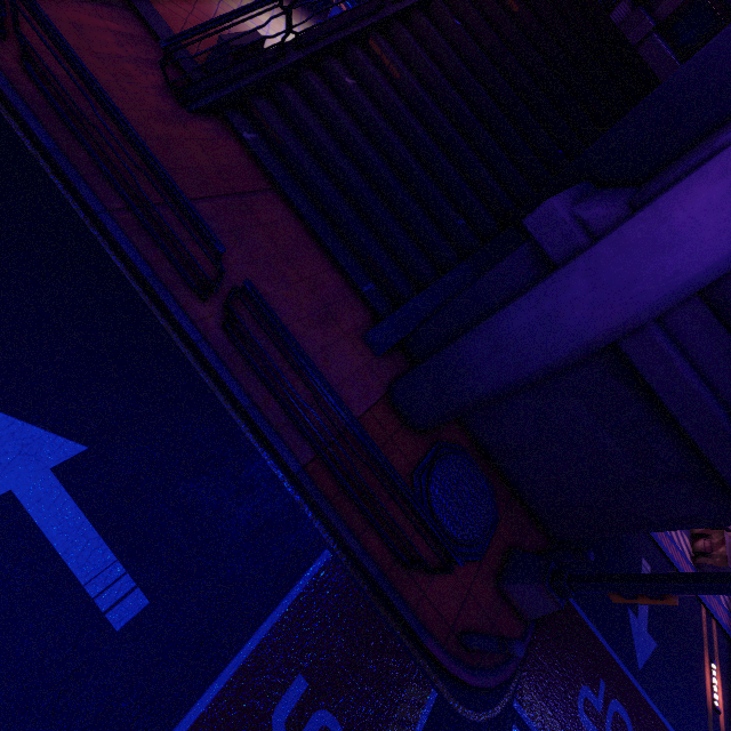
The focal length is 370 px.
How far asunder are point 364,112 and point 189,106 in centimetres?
385

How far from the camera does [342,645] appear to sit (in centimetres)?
499

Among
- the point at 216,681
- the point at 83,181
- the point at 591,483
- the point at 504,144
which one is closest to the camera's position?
the point at 216,681

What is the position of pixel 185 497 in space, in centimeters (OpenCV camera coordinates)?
(-234, 171, 475)

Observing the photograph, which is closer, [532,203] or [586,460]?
[586,460]

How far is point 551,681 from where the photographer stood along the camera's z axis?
21.7 ft

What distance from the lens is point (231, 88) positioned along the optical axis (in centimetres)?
784

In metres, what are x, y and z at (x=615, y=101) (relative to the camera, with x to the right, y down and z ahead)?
(6.81, -7.21, 9.97)

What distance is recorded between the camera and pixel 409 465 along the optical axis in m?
6.74

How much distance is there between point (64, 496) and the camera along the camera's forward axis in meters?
4.11

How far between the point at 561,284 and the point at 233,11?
7611 mm

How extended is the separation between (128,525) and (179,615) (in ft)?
3.89

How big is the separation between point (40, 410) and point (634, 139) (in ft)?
33.8

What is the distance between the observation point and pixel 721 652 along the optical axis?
10.1 meters

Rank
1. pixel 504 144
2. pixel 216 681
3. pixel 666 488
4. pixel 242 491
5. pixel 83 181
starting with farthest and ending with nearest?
pixel 504 144
pixel 666 488
pixel 83 181
pixel 242 491
pixel 216 681

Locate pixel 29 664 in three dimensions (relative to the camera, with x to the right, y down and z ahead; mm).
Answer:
(-3185, 2828, 3461)

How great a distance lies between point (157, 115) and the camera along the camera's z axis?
23.2ft

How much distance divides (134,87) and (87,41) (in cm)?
111

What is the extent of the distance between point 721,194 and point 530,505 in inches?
246

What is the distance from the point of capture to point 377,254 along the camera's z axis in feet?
26.9

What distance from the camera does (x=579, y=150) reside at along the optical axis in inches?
372

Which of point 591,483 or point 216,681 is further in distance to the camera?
point 591,483

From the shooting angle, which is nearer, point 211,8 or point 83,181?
point 83,181
